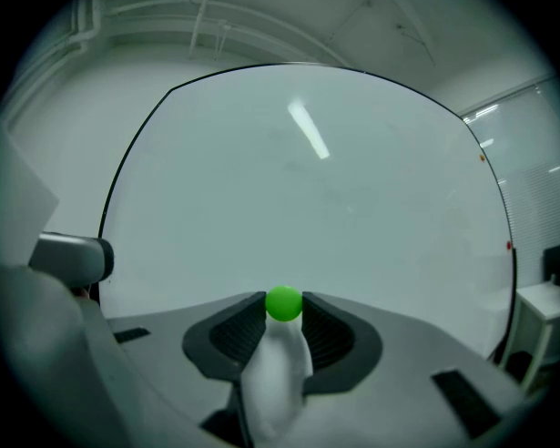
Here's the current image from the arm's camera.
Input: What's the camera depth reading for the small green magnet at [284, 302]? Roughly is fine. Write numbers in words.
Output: Ten centimetres
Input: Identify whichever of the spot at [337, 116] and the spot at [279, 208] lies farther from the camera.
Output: The spot at [337, 116]
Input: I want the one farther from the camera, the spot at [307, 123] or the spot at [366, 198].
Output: The spot at [307, 123]
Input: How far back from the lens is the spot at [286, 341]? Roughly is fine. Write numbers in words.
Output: Twelve centimetres
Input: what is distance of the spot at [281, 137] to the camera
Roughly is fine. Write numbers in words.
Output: Seventeen centimetres
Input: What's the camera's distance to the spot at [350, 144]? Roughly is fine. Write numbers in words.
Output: Sixteen centimetres
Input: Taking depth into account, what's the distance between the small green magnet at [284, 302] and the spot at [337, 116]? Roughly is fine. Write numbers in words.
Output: Twenty-seven centimetres
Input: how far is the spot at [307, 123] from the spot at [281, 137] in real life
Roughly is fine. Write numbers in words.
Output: Five centimetres
